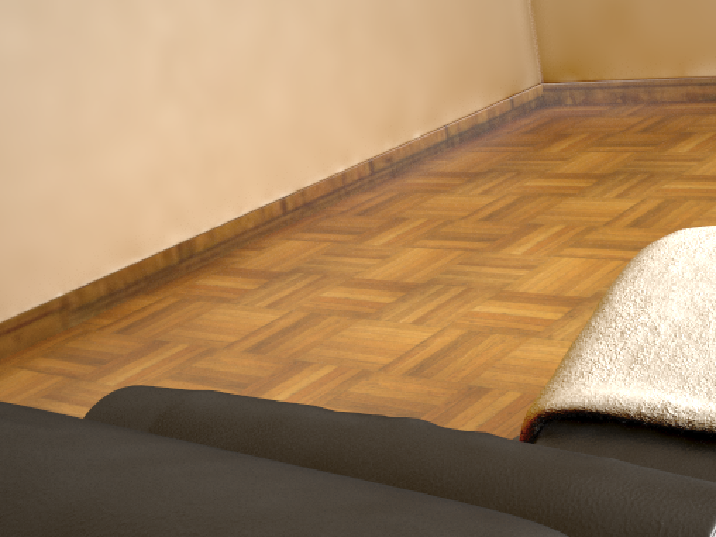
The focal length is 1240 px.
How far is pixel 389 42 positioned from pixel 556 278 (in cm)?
167

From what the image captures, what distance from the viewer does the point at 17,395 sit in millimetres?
3163

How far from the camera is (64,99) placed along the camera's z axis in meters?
3.55

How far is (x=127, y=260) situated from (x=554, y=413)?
2.42 m

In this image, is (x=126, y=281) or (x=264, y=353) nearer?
(x=264, y=353)

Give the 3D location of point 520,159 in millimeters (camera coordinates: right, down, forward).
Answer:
(596, -397, 4518)

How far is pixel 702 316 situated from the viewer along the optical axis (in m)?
1.55

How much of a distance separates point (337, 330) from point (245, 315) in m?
0.36

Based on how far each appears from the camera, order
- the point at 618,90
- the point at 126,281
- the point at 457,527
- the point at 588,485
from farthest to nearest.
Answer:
1. the point at 618,90
2. the point at 126,281
3. the point at 588,485
4. the point at 457,527

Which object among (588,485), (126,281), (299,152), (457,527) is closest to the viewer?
(457,527)

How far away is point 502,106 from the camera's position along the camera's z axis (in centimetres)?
515

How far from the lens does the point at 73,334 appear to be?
3.55m

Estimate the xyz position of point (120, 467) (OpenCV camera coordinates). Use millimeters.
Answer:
(-125, 105, 672)

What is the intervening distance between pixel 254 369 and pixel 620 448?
5.40 feet

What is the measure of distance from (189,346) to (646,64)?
259 centimetres

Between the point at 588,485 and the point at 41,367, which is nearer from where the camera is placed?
the point at 588,485

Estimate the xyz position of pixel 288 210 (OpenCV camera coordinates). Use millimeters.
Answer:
(-235, -197, 4243)

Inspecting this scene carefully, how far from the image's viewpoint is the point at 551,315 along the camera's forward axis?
9.78 ft

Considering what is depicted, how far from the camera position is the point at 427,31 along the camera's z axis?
4761 mm

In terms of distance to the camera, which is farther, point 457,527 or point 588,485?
point 588,485

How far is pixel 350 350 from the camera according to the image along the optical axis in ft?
9.89

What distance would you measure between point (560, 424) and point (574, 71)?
3.90m

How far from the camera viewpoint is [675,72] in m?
4.94
